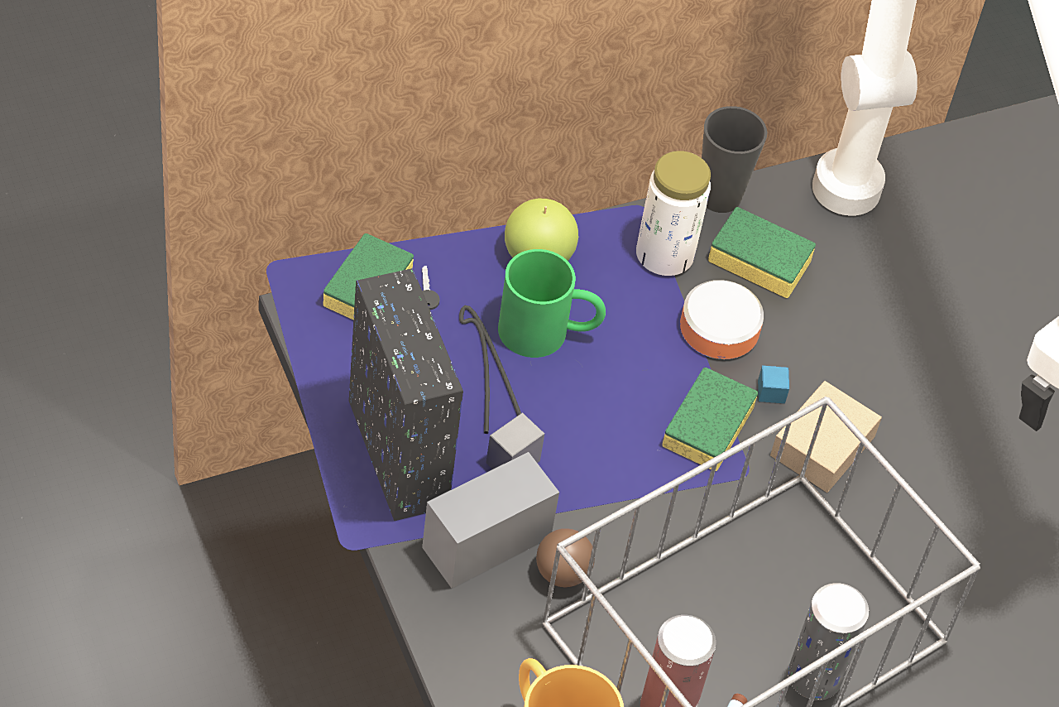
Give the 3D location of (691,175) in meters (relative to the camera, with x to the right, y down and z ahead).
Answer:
(0.168, -0.184, 2.548)

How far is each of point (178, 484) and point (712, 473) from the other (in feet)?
3.95

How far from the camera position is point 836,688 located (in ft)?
7.67

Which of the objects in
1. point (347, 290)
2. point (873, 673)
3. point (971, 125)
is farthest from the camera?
point (971, 125)

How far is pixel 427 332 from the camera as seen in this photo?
232.0cm

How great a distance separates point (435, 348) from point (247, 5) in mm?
568

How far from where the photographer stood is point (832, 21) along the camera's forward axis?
122.29 inches

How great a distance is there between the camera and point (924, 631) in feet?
7.64

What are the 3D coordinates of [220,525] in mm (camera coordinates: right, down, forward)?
(-418, 232, 3325)

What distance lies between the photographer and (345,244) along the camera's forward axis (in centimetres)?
307.8

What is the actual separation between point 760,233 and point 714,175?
3.18 inches

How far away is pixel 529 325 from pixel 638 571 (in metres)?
0.29

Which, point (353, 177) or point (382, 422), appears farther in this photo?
point (353, 177)

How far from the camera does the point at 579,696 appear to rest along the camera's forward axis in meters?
2.26

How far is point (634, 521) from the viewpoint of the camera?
2319mm

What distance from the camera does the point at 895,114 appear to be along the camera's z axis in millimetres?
3323

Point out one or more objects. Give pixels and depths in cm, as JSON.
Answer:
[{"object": "block", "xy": [773, 384], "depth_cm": 253.7}, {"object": "can", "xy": [680, 661], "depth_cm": 220.8}]

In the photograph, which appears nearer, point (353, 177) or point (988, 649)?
point (988, 649)
